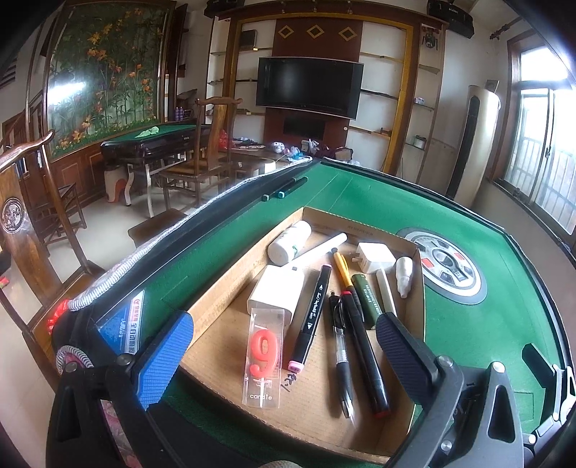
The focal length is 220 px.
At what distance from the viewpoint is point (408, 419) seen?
0.111 metres

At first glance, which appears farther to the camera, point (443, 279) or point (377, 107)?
point (377, 107)

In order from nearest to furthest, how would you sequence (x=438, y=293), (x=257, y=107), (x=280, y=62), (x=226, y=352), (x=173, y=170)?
(x=226, y=352), (x=438, y=293), (x=173, y=170), (x=280, y=62), (x=257, y=107)

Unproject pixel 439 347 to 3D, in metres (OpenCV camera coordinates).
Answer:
(0.186, 0.119, 0.199)

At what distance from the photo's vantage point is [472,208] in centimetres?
160.6

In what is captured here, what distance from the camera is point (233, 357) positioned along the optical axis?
180 millimetres

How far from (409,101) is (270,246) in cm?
244.1

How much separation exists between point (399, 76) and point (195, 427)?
9.083ft

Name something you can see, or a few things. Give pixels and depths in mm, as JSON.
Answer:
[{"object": "white bottle", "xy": [289, 242], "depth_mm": 279}, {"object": "shallow cardboard tray", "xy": [223, 288], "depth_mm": 217}, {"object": "pink cap", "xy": [295, 367], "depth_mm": 168}, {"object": "green tube", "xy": [367, 300], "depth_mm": 237}, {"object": "yellow pen", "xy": [342, 268], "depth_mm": 282}, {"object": "small dropper bottle", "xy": [404, 275], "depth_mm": 267}]

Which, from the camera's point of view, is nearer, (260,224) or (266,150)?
(260,224)

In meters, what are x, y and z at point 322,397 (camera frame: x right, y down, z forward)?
(0.032, 0.127, 0.155)

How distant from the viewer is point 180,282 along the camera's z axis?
24.7 centimetres

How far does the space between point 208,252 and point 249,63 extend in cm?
299.6

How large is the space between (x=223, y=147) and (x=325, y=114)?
51.77 inches

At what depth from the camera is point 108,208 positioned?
1.782 m

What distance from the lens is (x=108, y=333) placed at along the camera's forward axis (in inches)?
6.71

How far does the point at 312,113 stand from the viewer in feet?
7.316

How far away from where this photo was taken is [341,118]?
7.011ft
